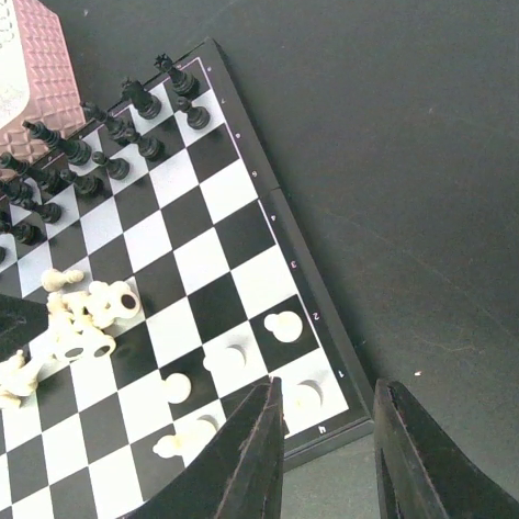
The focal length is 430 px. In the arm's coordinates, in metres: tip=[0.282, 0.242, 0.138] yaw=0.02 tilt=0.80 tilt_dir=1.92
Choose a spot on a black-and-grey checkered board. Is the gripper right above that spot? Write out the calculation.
Black-and-grey checkered board: pixel (196, 228)
Spot straight below the gripper: (411, 395)
Gap right in the image ≈ -0.121 m
Gap up in the image ≈ 0.097 m
Image right, in the arm's axes = (cos(yaw), sin(yaw)) = (cos(0.02), sin(0.02)) = (1.000, 0.020)
Image up, in the arm's axes = (-sin(yaw), cos(yaw)) = (-0.020, 1.000)
Move = gap right * image right + gap up * image up = -0.121 * (1.000, 0.020) + 0.097 * (-0.020, 1.000) = (-0.123, 0.095) m
Target = tip + move = (0.282, 0.242) + (-0.123, 0.095) = (0.159, 0.337) m
Distance to move = sqrt((-0.123)^2 + 0.095^2) = 0.155 m
Lined up (within 0.02 m)? 0.155 >= 0.02, so no
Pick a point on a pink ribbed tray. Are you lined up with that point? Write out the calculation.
Pink ribbed tray: pixel (19, 49)
Spot straight below the gripper: (411, 395)
Gap right in the image ≈ -0.271 m
Gap up in the image ≈ 0.250 m
Image right, in the arm's axes = (cos(yaw), sin(yaw)) = (cos(0.02), sin(0.02)) = (1.000, 0.020)
Image up, in the arm's axes = (-sin(yaw), cos(yaw)) = (-0.020, 1.000)
Move = gap right * image right + gap up * image up = -0.271 * (1.000, 0.020) + 0.250 * (-0.020, 1.000) = (-0.276, 0.245) m
Target = tip + move = (0.282, 0.242) + (-0.276, 0.245) = (0.006, 0.487) m
Distance to move = sqrt((-0.276)^2 + 0.245^2) = 0.369 m
Lined up (within 0.02 m)? 0.369 >= 0.02, so no
